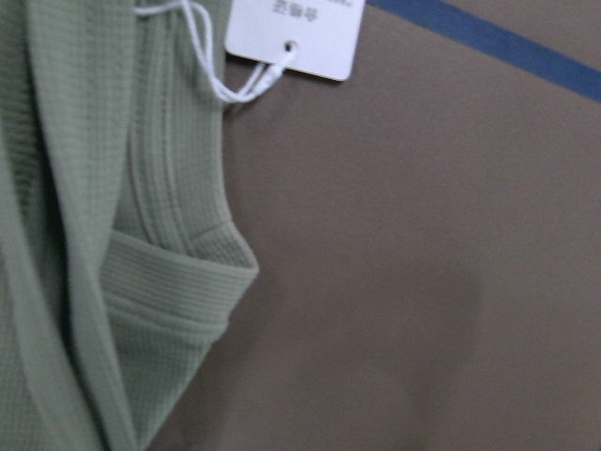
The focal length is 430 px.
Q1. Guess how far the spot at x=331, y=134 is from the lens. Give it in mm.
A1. approximately 142 millimetres

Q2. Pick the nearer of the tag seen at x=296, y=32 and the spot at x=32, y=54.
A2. the spot at x=32, y=54

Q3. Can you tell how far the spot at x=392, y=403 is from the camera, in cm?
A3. approximately 16 centimetres

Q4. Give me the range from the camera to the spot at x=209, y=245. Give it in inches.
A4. approximately 5 inches

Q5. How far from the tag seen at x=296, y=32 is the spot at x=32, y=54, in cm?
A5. approximately 7 centimetres

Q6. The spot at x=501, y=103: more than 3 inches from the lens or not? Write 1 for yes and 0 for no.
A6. 1

